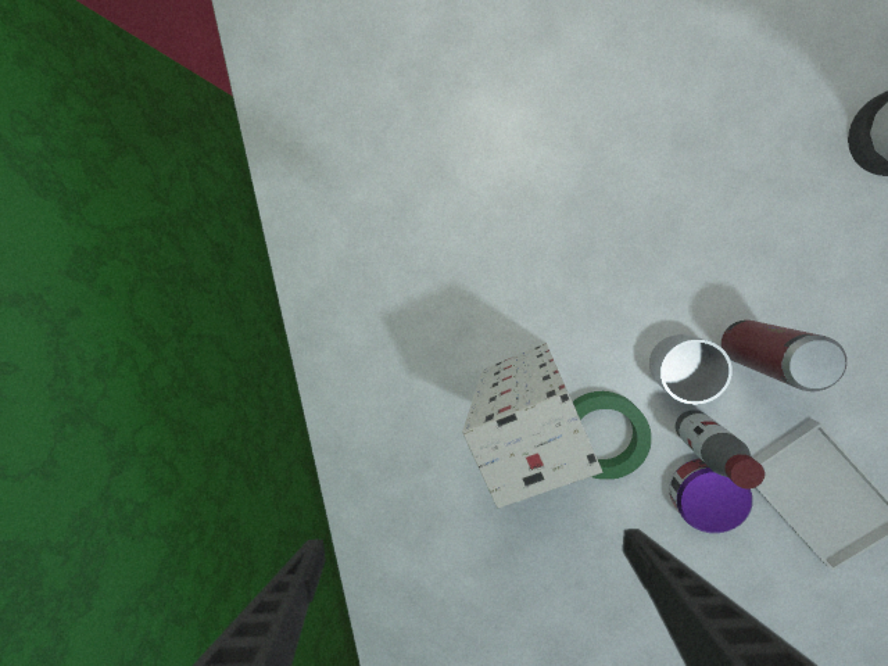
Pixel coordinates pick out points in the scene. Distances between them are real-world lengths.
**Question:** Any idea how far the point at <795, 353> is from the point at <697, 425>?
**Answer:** 14.3 centimeters

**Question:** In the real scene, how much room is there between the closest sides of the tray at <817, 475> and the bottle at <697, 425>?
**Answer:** 5.5 centimeters

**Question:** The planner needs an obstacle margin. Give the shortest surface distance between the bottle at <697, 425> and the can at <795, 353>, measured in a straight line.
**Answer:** 7.1 centimeters

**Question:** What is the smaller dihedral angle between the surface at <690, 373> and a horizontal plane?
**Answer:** 0°

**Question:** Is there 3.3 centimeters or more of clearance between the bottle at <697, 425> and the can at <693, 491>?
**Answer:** no

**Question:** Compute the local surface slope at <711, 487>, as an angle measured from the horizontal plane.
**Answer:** 0°

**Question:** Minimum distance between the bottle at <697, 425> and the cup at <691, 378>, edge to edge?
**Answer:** 2.5 centimeters

